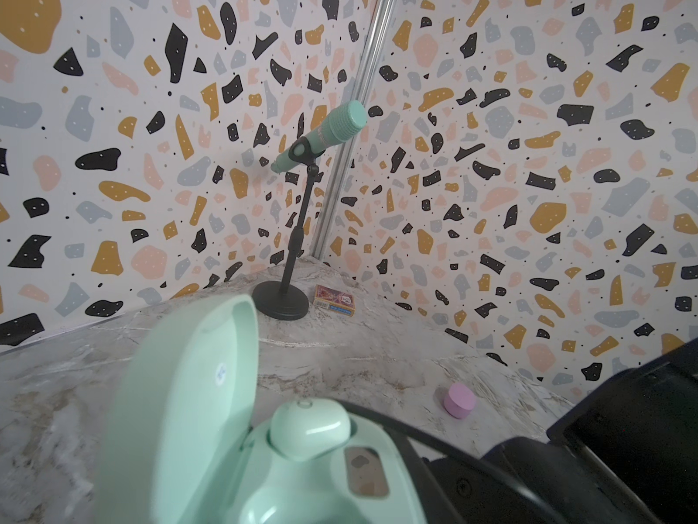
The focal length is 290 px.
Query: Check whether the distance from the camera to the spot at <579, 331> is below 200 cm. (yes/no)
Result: Yes
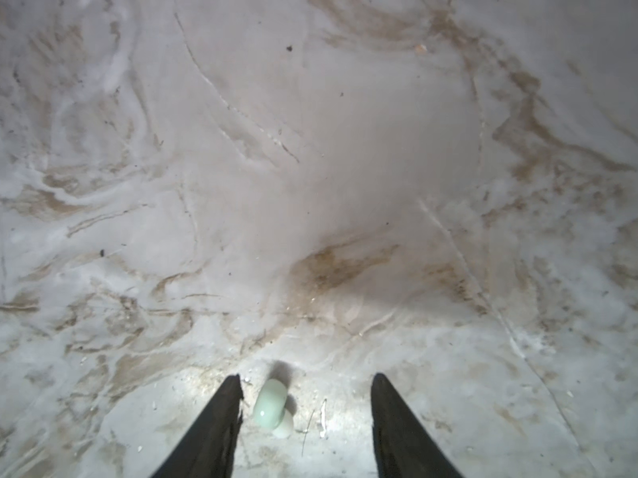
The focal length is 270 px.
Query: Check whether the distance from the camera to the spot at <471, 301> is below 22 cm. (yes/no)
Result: Yes
